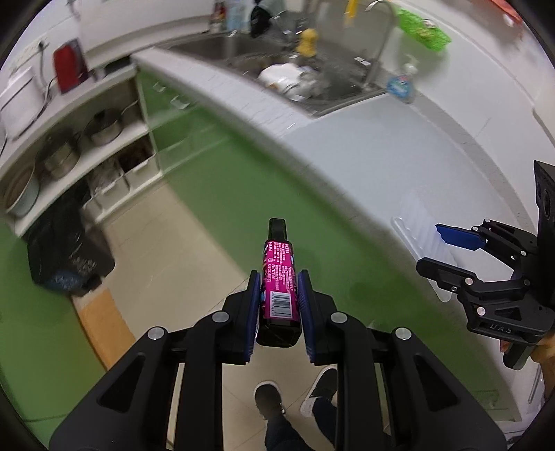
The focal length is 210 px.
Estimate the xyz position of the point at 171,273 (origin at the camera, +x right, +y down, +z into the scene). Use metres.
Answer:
(-0.516, 0.240, 0.939)

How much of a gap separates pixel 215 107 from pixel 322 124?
0.185 metres

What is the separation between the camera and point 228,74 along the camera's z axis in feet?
1.210

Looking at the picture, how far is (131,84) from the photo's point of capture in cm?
72.0

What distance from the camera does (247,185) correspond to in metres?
0.441

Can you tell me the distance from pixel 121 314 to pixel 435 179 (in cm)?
127.9

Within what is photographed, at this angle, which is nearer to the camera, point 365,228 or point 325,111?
point 365,228

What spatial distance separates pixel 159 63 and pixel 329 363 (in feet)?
2.285

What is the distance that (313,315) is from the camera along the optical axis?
0.084 meters

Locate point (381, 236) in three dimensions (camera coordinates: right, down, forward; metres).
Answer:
(0.127, 0.013, 0.238)

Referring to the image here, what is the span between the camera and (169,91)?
426 mm

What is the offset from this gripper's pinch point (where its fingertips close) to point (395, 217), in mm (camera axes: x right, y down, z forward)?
(93, -41, 18)

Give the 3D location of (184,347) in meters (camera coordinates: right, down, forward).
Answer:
(-0.035, 0.046, 0.066)

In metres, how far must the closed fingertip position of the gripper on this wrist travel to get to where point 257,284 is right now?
0.026

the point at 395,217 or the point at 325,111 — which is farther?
the point at 325,111

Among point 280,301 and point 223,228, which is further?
point 223,228

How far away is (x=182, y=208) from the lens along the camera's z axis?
3.673 ft

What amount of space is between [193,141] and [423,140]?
22.92 inches

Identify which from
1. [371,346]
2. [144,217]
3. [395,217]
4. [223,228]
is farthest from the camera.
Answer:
[144,217]

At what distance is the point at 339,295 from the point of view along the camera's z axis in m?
0.441

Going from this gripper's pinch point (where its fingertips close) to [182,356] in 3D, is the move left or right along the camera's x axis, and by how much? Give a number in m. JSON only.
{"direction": "left", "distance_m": 0.036}

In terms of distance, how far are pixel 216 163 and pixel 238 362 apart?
0.487 m

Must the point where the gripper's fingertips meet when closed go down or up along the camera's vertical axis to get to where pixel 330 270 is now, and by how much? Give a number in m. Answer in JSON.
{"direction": "down", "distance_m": 0.053}

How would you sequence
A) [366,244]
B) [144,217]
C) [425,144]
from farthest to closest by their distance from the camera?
[144,217], [425,144], [366,244]

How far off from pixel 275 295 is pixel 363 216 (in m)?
0.179

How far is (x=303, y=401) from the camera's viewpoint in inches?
28.75

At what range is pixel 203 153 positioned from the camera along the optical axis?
0.512 m
